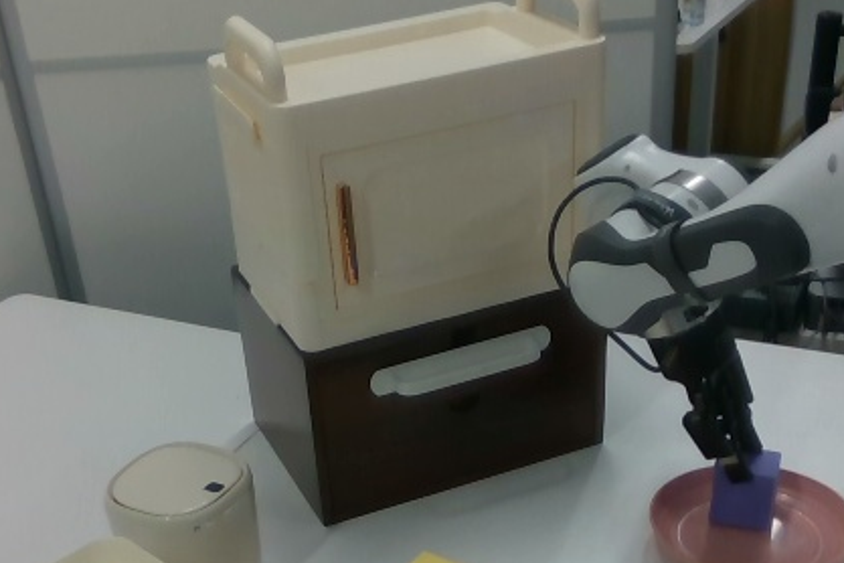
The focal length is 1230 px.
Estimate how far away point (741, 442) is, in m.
1.272
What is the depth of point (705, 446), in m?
1.201
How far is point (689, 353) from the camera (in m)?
1.174
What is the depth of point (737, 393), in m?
1.232
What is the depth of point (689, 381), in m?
1.189
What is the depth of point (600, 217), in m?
1.131
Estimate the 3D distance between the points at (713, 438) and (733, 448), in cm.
3.9
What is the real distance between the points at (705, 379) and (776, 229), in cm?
33.7
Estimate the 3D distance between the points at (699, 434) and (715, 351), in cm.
8.1
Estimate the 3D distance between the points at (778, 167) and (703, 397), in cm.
34.4
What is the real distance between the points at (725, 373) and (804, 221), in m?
0.373
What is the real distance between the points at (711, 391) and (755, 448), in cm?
11.5
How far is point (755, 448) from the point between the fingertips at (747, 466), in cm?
2.5
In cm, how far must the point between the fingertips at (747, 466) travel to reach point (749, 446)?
2.6
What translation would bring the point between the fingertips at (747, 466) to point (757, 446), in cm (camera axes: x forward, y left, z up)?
1.0, -1.3, 2.1
